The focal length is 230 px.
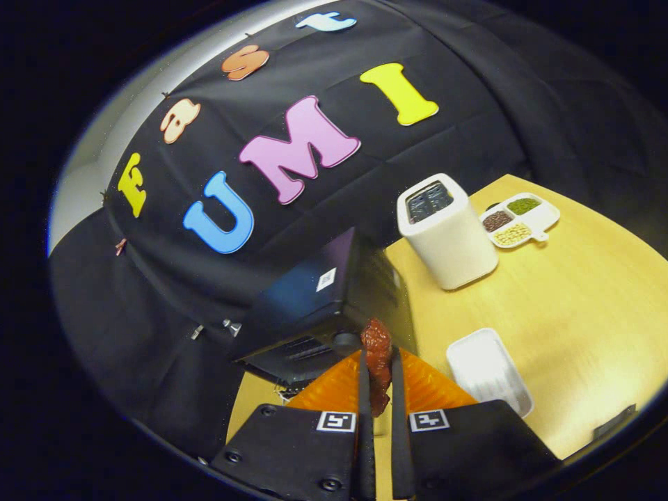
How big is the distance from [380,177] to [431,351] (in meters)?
0.628

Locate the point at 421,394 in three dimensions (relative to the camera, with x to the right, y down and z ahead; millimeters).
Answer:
(34, 72, 74)

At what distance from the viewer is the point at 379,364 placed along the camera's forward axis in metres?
0.108

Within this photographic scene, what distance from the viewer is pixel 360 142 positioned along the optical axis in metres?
0.672

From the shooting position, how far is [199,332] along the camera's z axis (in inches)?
41.31

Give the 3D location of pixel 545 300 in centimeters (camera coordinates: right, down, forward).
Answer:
(28.9, 8.0, 20.7)

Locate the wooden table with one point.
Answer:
[586,314]

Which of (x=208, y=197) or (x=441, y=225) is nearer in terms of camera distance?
(x=441, y=225)

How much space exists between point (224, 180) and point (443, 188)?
778 millimetres

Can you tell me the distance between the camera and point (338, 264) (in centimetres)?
33.2

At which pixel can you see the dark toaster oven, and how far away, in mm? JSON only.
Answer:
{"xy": [315, 306], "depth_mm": 279}

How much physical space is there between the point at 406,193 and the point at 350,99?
1.535 ft

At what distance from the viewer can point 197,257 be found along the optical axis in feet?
3.122

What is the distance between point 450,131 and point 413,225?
1.866 ft

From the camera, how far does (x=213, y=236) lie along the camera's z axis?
895 millimetres

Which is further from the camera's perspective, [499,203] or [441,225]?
[499,203]

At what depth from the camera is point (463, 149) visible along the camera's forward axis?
627 mm

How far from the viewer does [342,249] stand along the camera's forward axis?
0.370 m

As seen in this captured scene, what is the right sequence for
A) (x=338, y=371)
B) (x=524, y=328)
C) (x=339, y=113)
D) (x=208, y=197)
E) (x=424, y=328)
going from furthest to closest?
(x=208, y=197)
(x=339, y=113)
(x=424, y=328)
(x=524, y=328)
(x=338, y=371)
